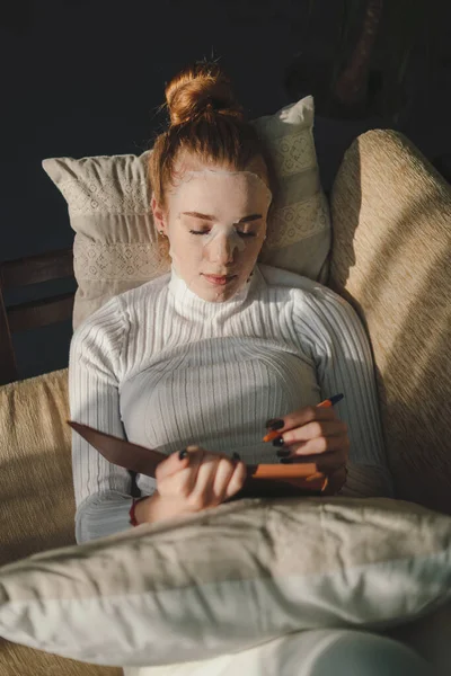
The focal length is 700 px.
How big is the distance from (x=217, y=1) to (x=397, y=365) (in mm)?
1450

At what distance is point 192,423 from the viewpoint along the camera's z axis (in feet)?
3.60

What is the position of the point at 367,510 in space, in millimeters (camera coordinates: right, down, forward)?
(144, 176, 711)

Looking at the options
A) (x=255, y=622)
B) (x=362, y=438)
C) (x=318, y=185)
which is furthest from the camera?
(x=318, y=185)

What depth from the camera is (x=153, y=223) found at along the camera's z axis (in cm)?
136

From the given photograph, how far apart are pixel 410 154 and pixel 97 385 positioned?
74 centimetres

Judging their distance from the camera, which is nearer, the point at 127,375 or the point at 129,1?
the point at 127,375

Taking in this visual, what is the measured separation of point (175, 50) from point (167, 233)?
3.69ft

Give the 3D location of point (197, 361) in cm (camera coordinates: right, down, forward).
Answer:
(-5, 4, 118)

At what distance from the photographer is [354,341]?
1.25m

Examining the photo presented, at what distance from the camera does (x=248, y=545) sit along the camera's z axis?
0.69 m

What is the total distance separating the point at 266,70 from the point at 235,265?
1322mm

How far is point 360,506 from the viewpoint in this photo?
0.72 metres

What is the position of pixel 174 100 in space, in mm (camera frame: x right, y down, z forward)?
(-96, -442, 1305)

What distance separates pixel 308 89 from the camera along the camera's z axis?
2248mm

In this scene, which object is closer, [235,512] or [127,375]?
[235,512]

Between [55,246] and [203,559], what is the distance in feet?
5.17

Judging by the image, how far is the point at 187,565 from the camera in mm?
681

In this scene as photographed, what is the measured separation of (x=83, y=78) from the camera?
2061 mm

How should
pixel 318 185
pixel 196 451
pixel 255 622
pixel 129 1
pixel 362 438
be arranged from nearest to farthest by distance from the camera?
pixel 255 622 → pixel 196 451 → pixel 362 438 → pixel 318 185 → pixel 129 1

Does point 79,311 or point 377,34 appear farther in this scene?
point 377,34

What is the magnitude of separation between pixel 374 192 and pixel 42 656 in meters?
0.99

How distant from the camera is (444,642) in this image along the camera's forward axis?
70cm
